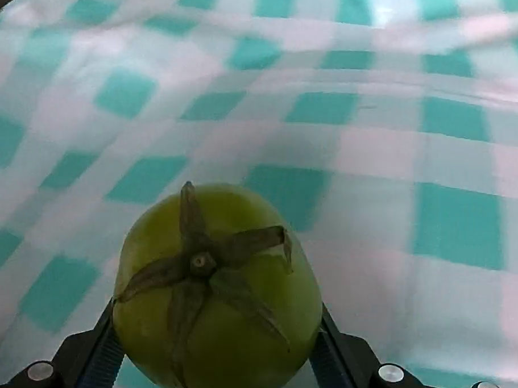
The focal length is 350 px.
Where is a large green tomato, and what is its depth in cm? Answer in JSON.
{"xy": [218, 297], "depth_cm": 8.1}
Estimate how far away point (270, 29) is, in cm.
40.4
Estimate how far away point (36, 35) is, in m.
0.325
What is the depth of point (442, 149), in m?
0.199
